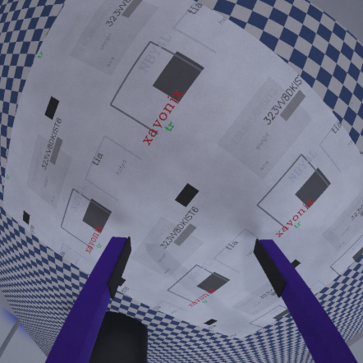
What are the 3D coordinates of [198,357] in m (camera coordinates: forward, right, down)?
(0.207, 0.026, 0.255)

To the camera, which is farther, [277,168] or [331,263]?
[331,263]

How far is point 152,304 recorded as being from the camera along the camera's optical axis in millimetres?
157

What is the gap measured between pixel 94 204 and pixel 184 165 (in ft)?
0.214

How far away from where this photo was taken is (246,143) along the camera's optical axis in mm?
100

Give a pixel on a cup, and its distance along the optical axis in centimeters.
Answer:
(120,354), 12.3 centimeters

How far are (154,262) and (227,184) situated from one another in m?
0.078

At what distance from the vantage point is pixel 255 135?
0.098 meters

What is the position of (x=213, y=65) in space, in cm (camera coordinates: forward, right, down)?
(8.7, 1.6, -5.8)

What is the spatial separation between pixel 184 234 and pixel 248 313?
4.50 inches

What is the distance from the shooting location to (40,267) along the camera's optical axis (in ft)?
0.525

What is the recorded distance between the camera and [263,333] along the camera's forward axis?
17.0 centimetres

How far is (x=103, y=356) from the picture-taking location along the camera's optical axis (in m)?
0.114

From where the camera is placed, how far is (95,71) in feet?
0.300

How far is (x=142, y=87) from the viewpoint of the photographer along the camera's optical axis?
3.70 inches

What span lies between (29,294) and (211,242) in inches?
10.88
